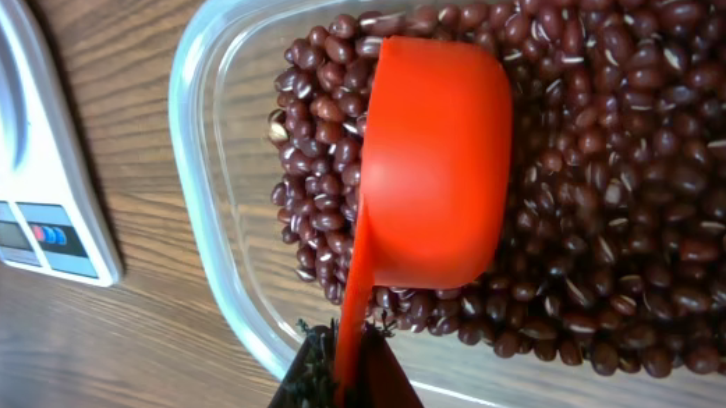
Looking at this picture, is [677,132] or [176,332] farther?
[176,332]

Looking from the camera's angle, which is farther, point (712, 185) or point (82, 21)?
point (82, 21)

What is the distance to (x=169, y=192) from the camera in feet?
0.83

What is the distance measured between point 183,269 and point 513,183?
218 mm

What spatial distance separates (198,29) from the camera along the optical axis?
10.3cm

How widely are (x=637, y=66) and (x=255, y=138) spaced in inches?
6.13

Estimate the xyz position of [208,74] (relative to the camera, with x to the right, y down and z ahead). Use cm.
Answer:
(-3.9, -3.3, 11.3)

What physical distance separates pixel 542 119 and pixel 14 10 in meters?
0.28

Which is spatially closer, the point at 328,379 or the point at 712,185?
the point at 328,379

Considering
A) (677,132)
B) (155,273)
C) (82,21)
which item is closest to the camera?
(677,132)

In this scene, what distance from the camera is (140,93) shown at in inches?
9.32

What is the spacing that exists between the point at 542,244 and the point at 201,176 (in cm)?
9.2

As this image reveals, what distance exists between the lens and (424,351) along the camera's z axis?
0.20 metres

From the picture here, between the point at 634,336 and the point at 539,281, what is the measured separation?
23 millimetres

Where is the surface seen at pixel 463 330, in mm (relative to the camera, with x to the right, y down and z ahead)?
(28, 35, 126)

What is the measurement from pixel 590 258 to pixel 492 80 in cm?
5.0

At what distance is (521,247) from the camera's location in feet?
0.39

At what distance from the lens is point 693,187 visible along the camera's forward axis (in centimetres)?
9.9

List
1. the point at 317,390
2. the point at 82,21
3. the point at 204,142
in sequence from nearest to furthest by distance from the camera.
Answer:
1. the point at 317,390
2. the point at 204,142
3. the point at 82,21

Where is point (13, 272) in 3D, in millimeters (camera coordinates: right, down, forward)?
(-314, 61, 402)

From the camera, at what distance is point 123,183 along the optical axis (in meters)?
0.27

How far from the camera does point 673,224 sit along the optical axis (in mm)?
103

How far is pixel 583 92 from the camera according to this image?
103mm
